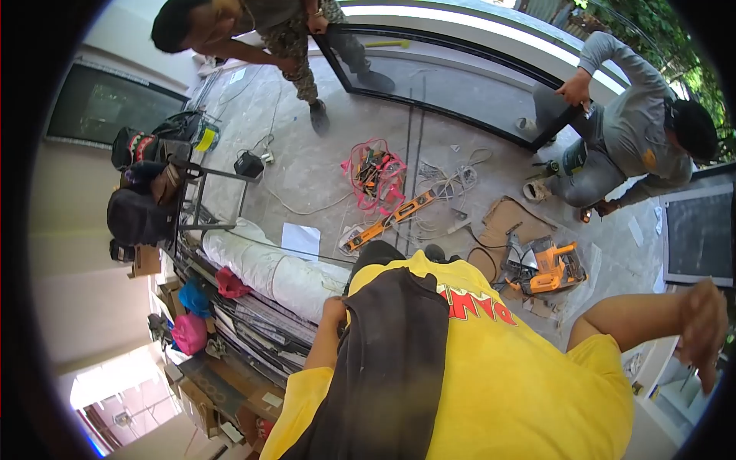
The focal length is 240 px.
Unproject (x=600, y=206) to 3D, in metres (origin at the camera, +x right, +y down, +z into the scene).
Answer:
(1.101, -0.142, 0.843)

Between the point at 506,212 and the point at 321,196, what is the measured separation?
1086 mm

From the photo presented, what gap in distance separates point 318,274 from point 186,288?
130.4cm

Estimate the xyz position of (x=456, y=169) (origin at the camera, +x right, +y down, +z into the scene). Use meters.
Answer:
(0.367, -0.351, 1.208)

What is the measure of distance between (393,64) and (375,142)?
0.606 meters

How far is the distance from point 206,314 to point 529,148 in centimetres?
254.1

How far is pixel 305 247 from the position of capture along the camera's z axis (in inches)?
54.47

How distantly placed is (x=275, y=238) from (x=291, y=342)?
0.696 meters

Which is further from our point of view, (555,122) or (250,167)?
(250,167)

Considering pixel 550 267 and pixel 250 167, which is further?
pixel 250 167

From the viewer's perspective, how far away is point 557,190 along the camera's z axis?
90.8cm

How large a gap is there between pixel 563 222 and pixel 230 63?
3.090 m

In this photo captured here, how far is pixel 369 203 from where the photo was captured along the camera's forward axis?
126.1 cm

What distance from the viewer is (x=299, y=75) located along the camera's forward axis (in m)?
0.973

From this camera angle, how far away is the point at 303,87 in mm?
1079

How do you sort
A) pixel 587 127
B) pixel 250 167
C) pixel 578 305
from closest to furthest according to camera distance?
1. pixel 587 127
2. pixel 578 305
3. pixel 250 167

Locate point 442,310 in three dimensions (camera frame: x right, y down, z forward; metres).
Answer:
(0.058, 0.083, 0.243)

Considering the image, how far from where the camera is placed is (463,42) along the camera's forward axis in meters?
0.631

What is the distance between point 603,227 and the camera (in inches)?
39.94

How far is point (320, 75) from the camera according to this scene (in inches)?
56.70

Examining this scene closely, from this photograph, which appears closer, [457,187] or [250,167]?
[457,187]

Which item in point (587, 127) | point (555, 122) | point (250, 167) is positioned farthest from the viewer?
point (250, 167)

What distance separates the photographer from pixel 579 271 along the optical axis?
0.647 m
